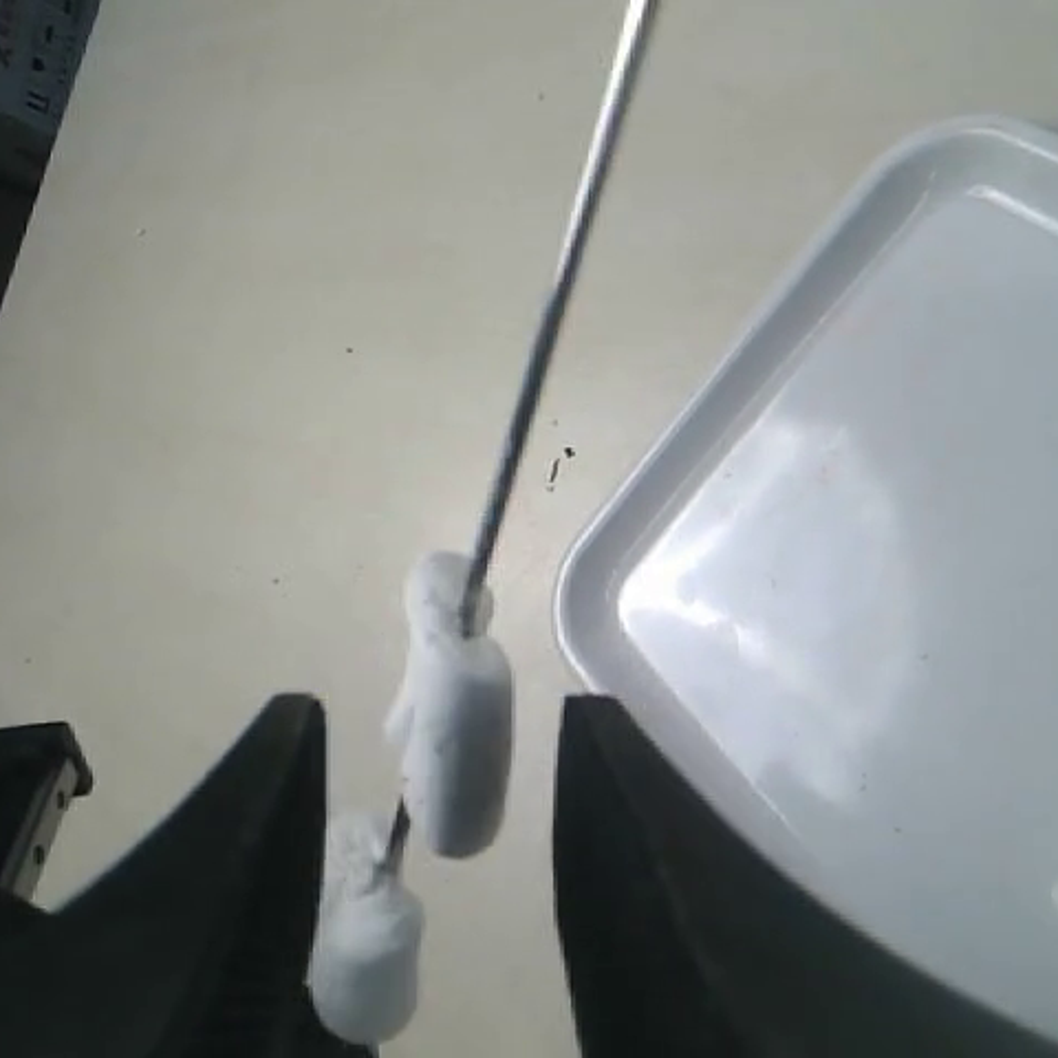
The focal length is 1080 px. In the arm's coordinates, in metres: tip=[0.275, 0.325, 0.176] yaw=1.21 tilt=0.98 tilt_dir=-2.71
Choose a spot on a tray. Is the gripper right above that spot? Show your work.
Tray: at (865, 594)
Going straight down, the gripper lands at: (1038, 786)
Offset right in the picture ≈ -0.036 m
Offset up in the picture ≈ 0.047 m
Picture right, in the arm's axes = (cos(yaw), sin(yaw)) = (cos(1.21), sin(1.21)) = (0.353, 0.936)
Picture up, in the arm's axes = (-sin(yaw), cos(yaw)) = (-0.936, 0.353)
Move = offset right × picture right + offset up × picture up = -0.036 × (0.353, 0.936) + 0.047 × (-0.936, 0.353) = (-0.057, -0.017) m
Goal = tip + move = (0.275, 0.325) + (-0.057, -0.017) = (0.218, 0.308) m
Distance to move = √((-0.057)² + (-0.017)²) = 0.059 m
Lined up (within 0.02 m)? 0.059 ≥ 0.02, so no
